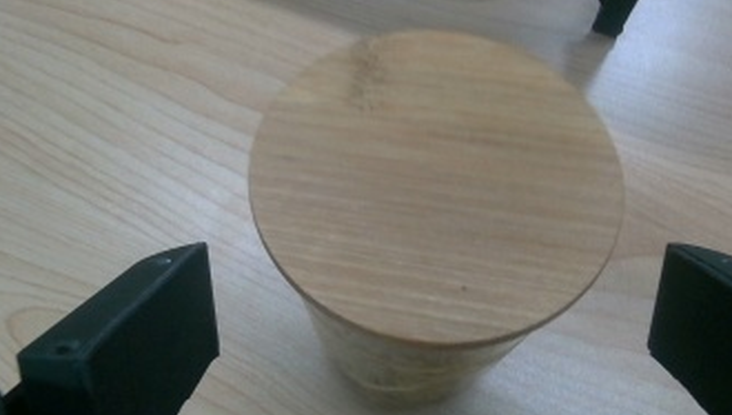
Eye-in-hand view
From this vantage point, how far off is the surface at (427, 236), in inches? Approx. 3.1in.
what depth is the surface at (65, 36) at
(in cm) Approx. 23.0cm.
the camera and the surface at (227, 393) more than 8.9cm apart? Yes.
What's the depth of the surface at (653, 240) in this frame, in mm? Approx. 174mm.
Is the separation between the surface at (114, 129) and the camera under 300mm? Yes.
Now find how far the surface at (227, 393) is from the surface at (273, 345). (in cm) Approx. 2.1cm.
